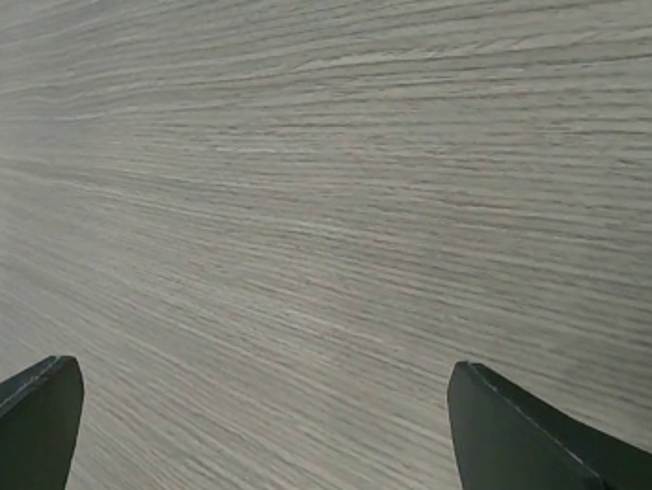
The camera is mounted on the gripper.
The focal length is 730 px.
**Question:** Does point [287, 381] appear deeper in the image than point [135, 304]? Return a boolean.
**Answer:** False

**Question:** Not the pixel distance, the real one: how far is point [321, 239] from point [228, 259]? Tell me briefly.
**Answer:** Straight line: 0.053 metres.

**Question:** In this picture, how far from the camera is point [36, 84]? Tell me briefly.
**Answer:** Roughly 0.450 metres from the viewpoint.

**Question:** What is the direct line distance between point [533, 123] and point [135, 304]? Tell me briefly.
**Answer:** Around 0.210 metres, point to point.

